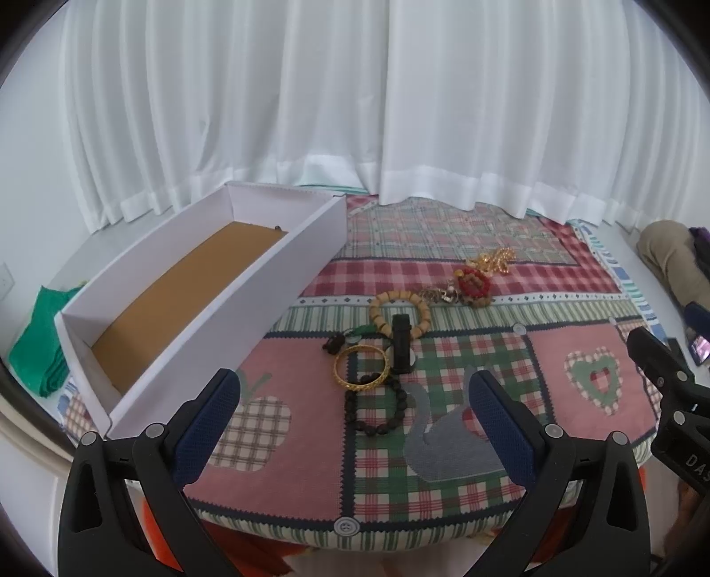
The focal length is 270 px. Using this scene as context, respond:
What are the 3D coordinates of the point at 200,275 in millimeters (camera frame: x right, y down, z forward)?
(-278, -34, 447)

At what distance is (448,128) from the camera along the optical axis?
0.519 metres

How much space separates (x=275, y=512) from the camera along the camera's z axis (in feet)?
0.614

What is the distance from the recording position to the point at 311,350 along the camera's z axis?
334 mm

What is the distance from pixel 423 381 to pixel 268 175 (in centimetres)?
65.6

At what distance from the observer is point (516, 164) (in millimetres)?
528

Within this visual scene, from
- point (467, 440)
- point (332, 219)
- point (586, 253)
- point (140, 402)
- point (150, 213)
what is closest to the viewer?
point (140, 402)

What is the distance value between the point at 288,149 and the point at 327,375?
0.570 metres

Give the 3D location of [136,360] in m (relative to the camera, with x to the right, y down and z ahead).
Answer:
(-0.324, 0.100, 0.308)

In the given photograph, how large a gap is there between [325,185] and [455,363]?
578 mm

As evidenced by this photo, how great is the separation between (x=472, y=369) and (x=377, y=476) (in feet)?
0.563

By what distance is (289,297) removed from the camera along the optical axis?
0.384m

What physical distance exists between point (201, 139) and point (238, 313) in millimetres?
576

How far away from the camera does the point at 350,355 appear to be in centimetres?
32.9

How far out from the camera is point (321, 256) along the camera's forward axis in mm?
432

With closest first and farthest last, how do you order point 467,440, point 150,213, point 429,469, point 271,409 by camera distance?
1. point 429,469
2. point 467,440
3. point 271,409
4. point 150,213

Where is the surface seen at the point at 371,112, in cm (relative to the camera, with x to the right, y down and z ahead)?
(4.2, -41.3, 52.8)

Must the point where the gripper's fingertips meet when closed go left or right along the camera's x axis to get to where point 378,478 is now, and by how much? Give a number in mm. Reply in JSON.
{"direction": "right", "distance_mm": 24}

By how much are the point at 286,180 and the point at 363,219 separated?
26.7cm

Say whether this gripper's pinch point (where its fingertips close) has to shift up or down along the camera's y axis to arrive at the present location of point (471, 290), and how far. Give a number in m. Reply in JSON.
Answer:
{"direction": "up", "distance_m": 0.040}

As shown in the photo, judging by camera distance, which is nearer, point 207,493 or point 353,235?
point 207,493

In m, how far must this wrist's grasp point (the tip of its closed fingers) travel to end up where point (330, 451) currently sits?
0.164

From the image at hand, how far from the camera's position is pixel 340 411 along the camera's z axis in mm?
274

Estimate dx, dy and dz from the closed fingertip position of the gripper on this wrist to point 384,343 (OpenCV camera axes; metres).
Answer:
(0.040, 0.028, 0.210)

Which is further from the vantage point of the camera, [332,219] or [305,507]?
[332,219]

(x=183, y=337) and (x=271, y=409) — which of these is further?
(x=271, y=409)

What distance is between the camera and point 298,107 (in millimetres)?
542
